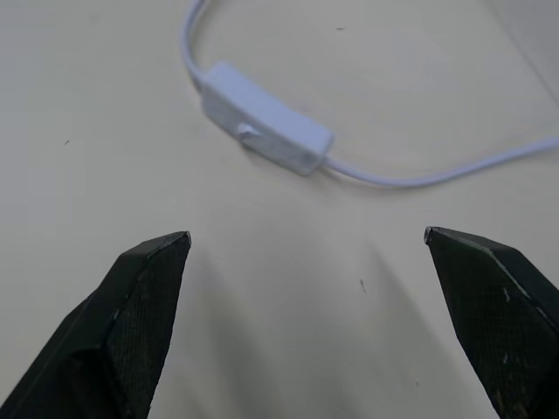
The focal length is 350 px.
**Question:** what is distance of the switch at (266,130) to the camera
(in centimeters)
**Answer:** It's roughly 13.7 cm from the lens.

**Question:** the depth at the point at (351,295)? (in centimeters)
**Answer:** Maybe 14.1 cm.

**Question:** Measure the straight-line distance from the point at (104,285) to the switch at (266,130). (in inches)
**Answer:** Roughly 3.5 in.

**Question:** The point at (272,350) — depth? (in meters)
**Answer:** It's 0.128 m away.

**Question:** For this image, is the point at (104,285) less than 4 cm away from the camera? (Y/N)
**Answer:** N

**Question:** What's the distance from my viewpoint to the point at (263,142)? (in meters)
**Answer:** 0.144 m from the camera.

